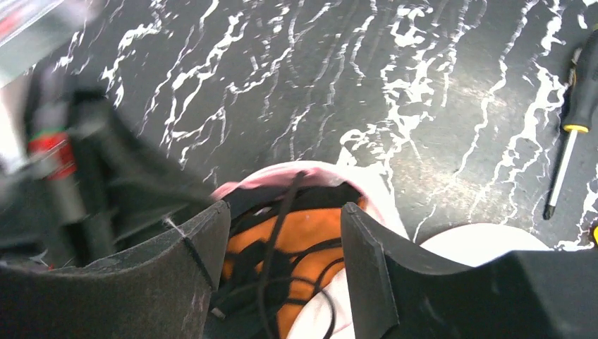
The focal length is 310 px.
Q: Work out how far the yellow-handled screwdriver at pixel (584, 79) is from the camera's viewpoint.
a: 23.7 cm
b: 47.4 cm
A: a: 23.7 cm
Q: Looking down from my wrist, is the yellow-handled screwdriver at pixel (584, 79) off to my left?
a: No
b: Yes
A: a: No
